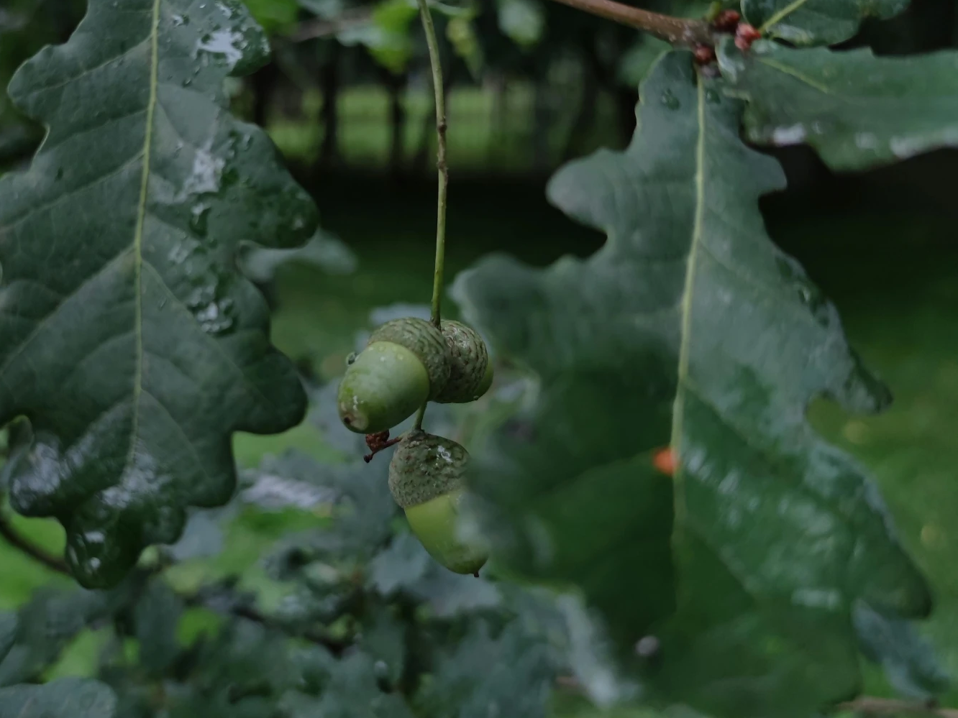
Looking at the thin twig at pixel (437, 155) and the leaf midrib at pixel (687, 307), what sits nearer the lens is the leaf midrib.
